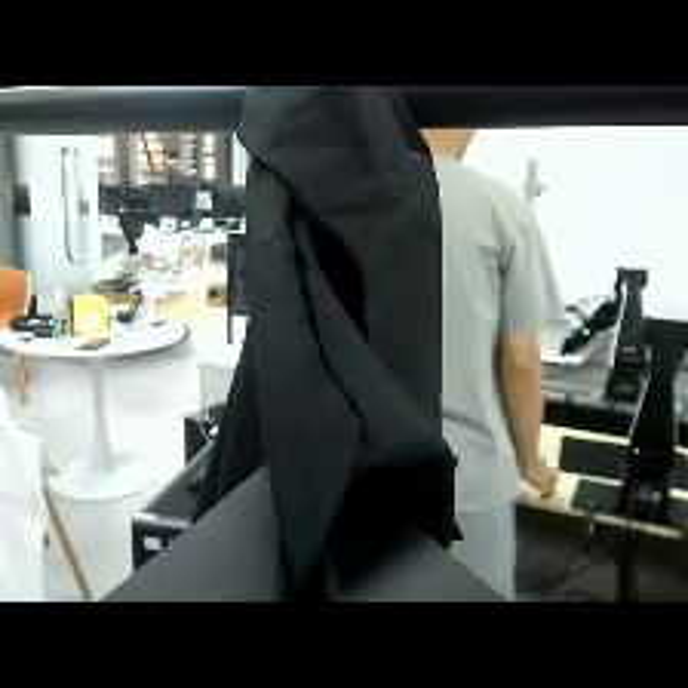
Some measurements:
Prompt: I'd like the distance from the camera to point (640, 456). No need to be exact. Say it as you would aloud.
Response: One hundred forty-seven centimetres

Prompt: How much farther from the camera is point (182, 499) than point (655, 428)? No need to be exact. Say it as you would aloud.
Response: Forty-five centimetres

Prompt: Is the separation between point (652, 419) and the camera under 200 centimetres? Answer yes or no.
Response: Yes

